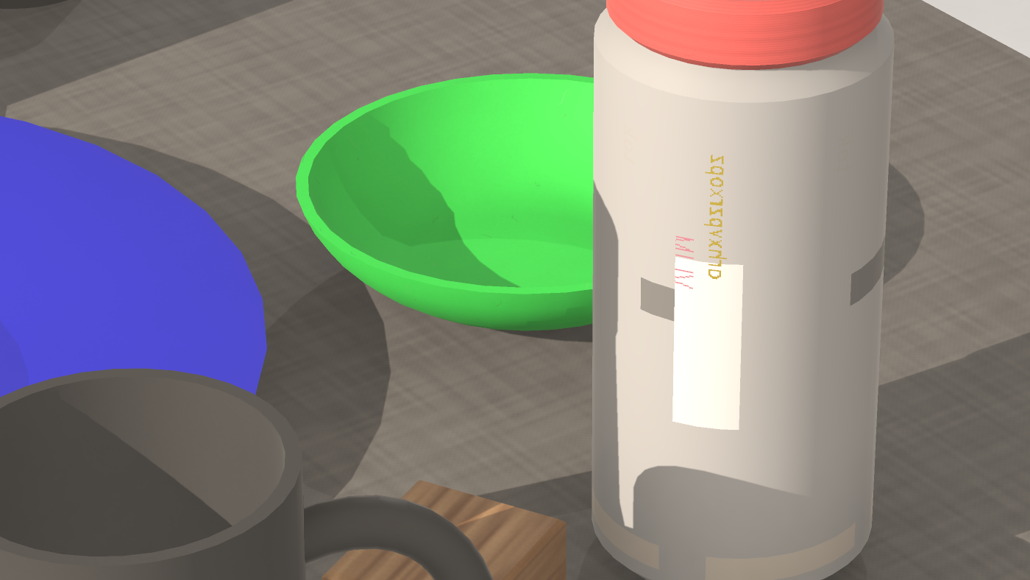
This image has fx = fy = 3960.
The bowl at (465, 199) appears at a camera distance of 995 millimeters.
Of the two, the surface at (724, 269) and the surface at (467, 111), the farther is the surface at (467, 111).
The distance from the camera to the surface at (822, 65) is 787 millimeters.
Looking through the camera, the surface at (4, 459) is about 742 millimeters away.
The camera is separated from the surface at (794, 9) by 776 millimeters.
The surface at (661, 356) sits 817 millimeters from the camera.
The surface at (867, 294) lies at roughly 820 millimeters from the camera.
